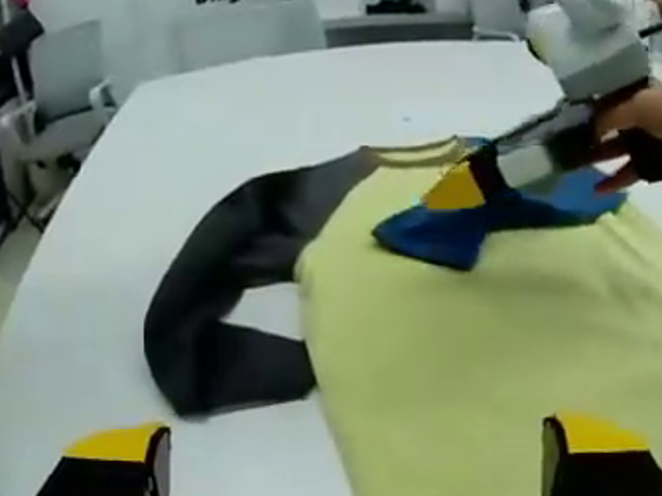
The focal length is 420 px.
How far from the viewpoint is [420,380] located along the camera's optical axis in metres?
0.233

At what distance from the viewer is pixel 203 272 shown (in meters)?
0.287

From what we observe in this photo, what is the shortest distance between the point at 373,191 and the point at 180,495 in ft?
1.026

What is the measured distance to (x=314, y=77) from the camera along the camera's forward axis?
0.789m

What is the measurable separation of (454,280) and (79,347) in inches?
11.26

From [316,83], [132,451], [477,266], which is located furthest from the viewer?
[316,83]

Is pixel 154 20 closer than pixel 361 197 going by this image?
No

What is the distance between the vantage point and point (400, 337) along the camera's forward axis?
0.851 ft

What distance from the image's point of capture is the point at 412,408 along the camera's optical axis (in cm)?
21.9

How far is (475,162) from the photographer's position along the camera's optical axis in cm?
26.4

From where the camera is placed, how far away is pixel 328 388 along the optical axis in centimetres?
23.2

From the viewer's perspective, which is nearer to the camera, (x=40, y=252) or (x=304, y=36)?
(x=40, y=252)

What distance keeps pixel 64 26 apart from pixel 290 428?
8.371 ft

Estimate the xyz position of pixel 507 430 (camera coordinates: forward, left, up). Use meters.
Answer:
(0.201, -0.097, -0.101)

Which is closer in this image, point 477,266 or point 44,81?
point 477,266

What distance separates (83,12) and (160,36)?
1.824 feet

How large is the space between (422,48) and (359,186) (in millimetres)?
794

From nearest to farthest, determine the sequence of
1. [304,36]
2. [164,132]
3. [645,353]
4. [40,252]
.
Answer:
[645,353] → [40,252] → [164,132] → [304,36]

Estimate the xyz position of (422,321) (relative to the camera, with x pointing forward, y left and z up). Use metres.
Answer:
(0.269, -0.060, -0.049)

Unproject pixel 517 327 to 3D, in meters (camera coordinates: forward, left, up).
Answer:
(0.257, -0.124, -0.054)

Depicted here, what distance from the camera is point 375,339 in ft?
0.849

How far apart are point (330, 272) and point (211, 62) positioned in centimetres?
99.2

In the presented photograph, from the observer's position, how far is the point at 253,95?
28.43 inches
